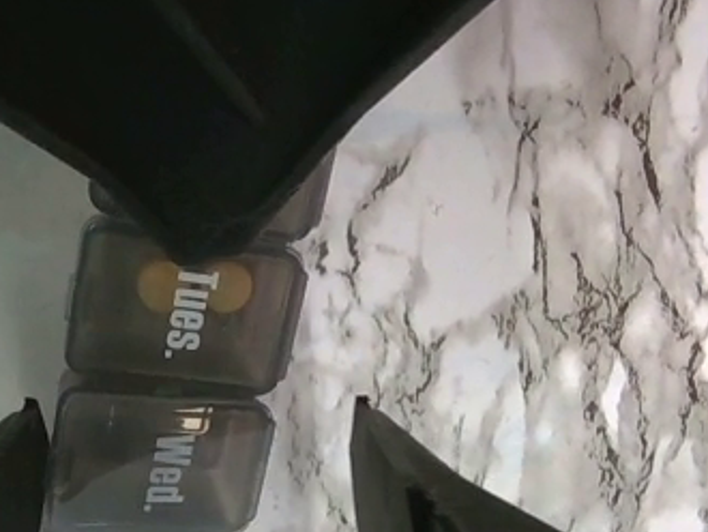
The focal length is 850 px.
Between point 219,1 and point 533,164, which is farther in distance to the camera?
point 533,164

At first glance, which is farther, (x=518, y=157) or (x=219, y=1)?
(x=518, y=157)

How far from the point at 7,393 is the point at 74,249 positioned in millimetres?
32

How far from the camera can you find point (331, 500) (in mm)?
187

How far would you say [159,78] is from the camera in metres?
0.09

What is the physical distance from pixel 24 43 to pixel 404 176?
0.325 ft

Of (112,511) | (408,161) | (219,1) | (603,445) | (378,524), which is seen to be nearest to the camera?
(219,1)

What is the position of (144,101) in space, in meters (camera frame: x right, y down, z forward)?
(-0.024, -0.019, 0.096)

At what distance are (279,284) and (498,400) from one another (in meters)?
0.07

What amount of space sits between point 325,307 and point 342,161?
0.03m

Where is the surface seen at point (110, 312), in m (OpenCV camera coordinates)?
(-0.039, 0.007, 0.132)

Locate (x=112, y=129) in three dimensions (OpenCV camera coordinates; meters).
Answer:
(-0.029, -0.016, 0.099)

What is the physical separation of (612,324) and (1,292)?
0.435ft

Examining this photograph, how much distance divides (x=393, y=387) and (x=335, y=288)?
0.088ft

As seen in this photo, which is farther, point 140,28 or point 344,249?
point 344,249

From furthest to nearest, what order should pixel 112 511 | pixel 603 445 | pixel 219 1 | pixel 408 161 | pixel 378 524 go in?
pixel 603 445 > pixel 408 161 > pixel 112 511 > pixel 378 524 > pixel 219 1

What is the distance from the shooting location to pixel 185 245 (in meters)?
0.12

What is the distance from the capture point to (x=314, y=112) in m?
0.10

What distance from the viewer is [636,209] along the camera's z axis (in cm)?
19.2

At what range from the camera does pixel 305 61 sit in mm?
94

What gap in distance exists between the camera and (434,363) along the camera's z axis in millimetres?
186

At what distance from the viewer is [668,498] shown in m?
0.22

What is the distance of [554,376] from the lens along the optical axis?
0.646 feet
